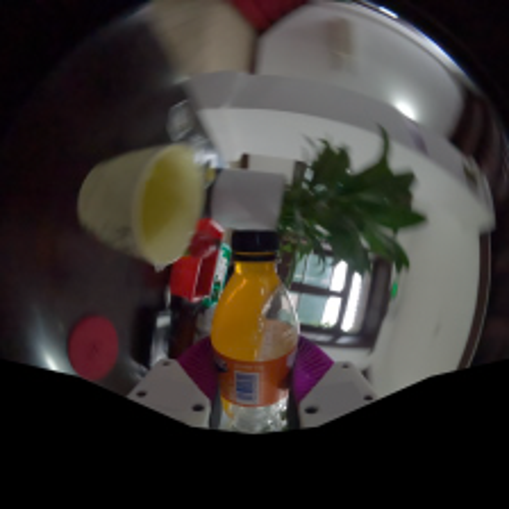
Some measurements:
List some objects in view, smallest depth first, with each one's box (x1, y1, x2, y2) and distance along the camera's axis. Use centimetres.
pale yellow cup: [77, 143, 205, 266]; 16.3 cm
red box: [168, 218, 225, 302]; 31.5 cm
green potted plant: [279, 127, 425, 286]; 38.2 cm

